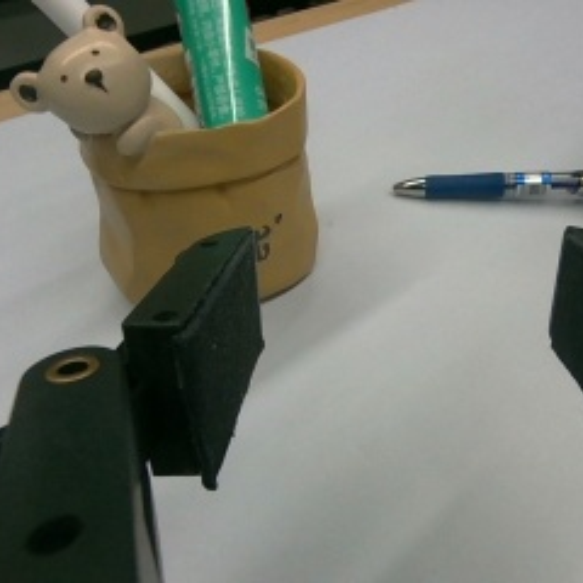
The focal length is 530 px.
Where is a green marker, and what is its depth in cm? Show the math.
Location: (219, 47)
Edge pixels: (189, 65), (256, 52)
Size in the image = √((256 - 189)² + (65 - 52)²) = 68 px
True size ≈ 2.3 cm
Depth = focal length · true size / size in the image = 530 · 2.3 / 68 = 17.9 cm
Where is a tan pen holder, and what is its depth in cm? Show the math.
Location: (219, 178)
Edge pixels: (96, 189), (307, 171)
Size in the image = √((307 - 96)² + (189 - 171)²) = 212 px
True size ≈ 6.9 cm
Depth = focal length · true size / size in the image = 530 · 6.9 / 212 = 17.2 cm
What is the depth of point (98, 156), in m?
0.16
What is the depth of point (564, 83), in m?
0.36
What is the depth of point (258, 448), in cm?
16.7
